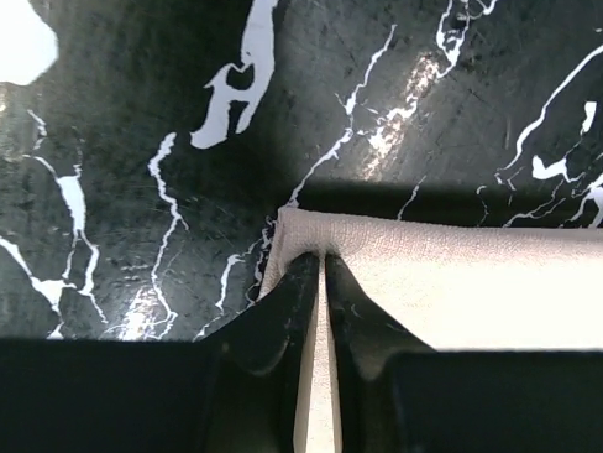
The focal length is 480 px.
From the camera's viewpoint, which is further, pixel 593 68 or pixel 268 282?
pixel 593 68

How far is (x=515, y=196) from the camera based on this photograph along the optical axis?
162 millimetres

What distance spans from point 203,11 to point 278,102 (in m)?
0.028

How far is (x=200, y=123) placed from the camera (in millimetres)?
121

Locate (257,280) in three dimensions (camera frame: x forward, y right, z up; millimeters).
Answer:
(156, -14, -17)

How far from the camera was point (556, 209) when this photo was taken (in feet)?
0.562

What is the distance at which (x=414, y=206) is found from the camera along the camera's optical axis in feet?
0.503

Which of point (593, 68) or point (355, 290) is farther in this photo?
point (593, 68)

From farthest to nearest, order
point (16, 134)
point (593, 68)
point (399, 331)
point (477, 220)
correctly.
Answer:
point (477, 220)
point (593, 68)
point (16, 134)
point (399, 331)

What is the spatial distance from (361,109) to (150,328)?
0.313ft

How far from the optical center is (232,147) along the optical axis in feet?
0.416

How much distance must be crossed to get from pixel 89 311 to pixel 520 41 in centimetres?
14.7

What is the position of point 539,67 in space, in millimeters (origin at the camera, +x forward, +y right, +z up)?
(134, 69, 46)

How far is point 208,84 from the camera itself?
0.378 feet

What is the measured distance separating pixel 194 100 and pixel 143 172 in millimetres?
23

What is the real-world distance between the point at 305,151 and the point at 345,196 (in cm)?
2.1

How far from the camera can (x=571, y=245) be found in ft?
0.583

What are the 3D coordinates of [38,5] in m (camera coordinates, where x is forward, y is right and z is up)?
(0.098, -0.053, 0.045)

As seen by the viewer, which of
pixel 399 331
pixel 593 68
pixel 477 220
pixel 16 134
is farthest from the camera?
pixel 477 220

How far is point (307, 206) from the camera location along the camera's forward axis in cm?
14.4

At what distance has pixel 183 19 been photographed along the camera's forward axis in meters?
0.105

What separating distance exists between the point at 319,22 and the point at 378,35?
0.052ft

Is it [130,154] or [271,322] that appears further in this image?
[130,154]
